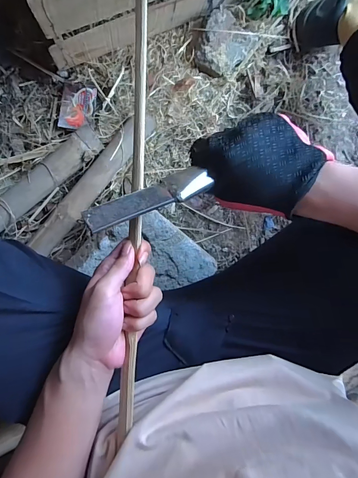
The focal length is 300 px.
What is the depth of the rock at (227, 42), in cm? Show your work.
Opposite edges: (236, 19), (197, 67)
True size ≈ 11.2 cm
Size in the image = sqrt((236 - 197)^2 + (67 - 19)^2) = 62 px
Distance = focal length * true size / size in the image = 300 * 11.2 / 62 = 54.2 cm
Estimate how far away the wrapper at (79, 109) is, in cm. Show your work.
Opposite edges: (81, 83), (73, 130)
True size ≈ 8.9 cm
Size in the image = sqrt((81 - 73)^2 + (130 - 83)^2) = 48 px
Distance = focal length * true size / size in the image = 300 * 8.9 / 48 = 55.6 cm
